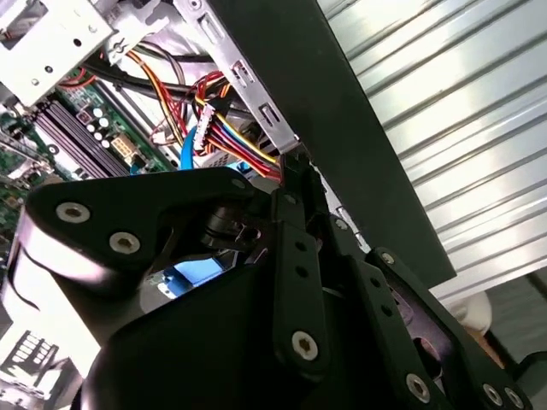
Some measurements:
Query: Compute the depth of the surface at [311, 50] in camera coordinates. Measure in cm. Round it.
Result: Roughly 14 cm
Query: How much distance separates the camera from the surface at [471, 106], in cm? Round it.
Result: Roughly 33 cm
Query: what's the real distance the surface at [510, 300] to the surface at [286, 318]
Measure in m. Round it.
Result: Roughly 1.81 m
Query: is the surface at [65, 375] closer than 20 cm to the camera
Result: No
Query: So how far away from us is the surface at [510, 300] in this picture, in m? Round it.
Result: Roughly 1.49 m
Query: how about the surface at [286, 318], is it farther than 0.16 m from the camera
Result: No
